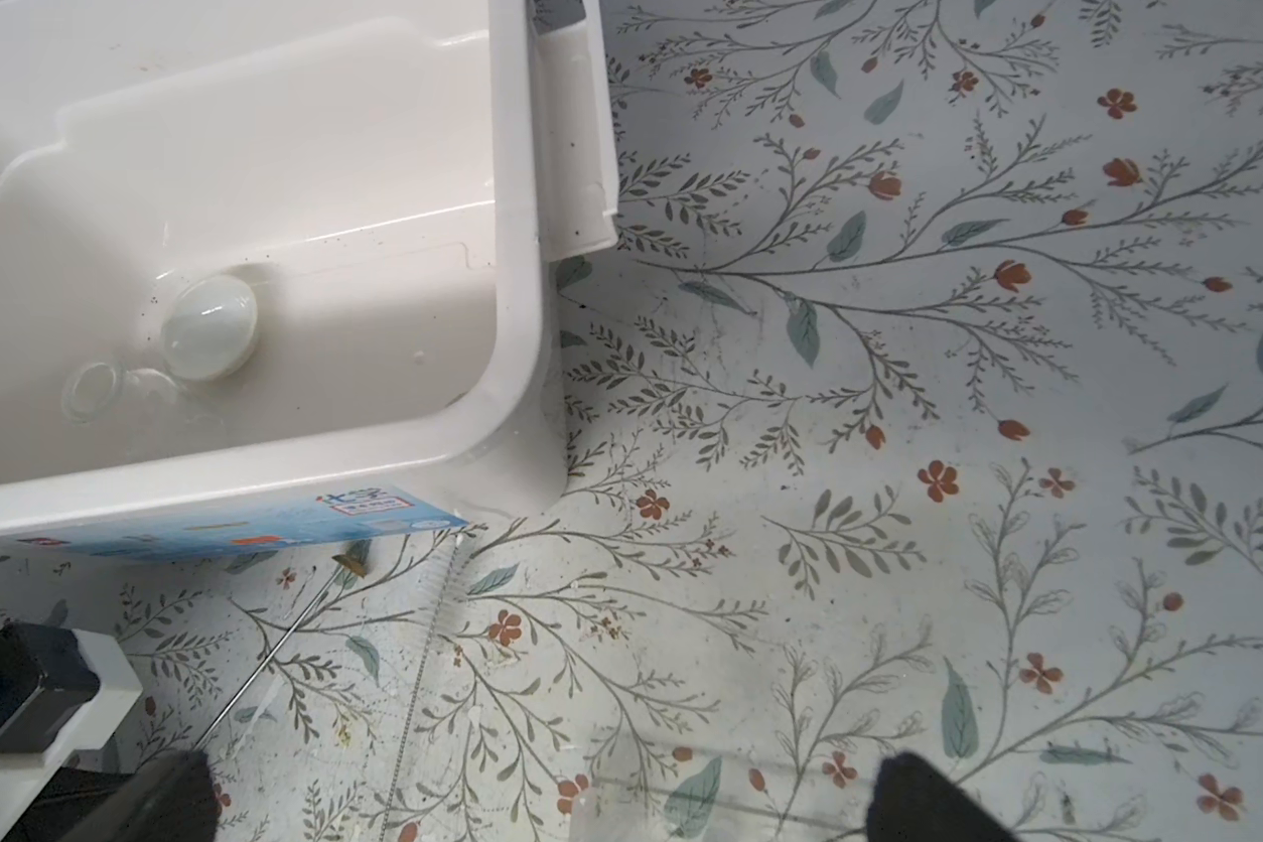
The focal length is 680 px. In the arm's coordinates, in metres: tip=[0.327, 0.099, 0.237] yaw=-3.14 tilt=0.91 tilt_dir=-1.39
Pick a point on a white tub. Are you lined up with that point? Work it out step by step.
White tub: at (246, 99)
Spot straight below the gripper: (653, 745)
Error right in the image ≈ -0.177 m
Error up in the image ≈ 0.281 m
Image right, in the arm's axes = (cos(yaw), sin(yaw)) = (cos(-3.14), sin(-3.14)) = (-1.000, -0.002)
Image up, in the arm's axes = (-sin(yaw), cos(yaw)) = (0.002, -1.000)
Move = error right * image right + error up * image up = -0.177 * (-1.000, -0.002) + 0.281 * (0.002, -1.000) = (0.178, -0.281) m
Target = tip + move = (0.327, 0.099) + (0.178, -0.281) = (0.505, -0.182) m
Length of the move = sqrt(0.178^2 + (-0.281)^2) = 0.333 m
Lined up (within 0.02 m)? 0.333 >= 0.02, so no
